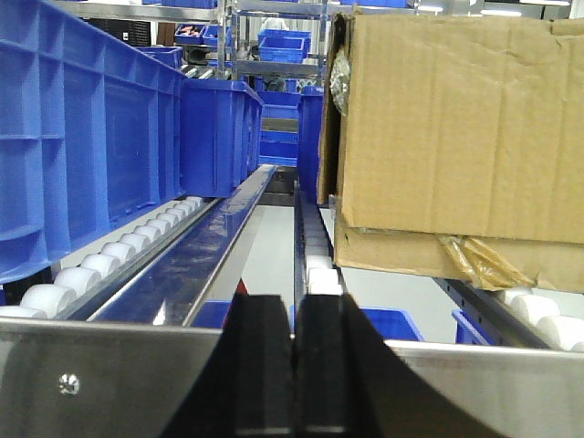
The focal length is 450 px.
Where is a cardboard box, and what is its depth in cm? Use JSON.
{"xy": [456, 137], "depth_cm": 33.1}
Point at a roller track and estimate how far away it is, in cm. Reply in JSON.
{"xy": [138, 241], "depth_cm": 42.4}
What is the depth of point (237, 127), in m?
0.664
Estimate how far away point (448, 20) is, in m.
0.324
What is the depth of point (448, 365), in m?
0.212
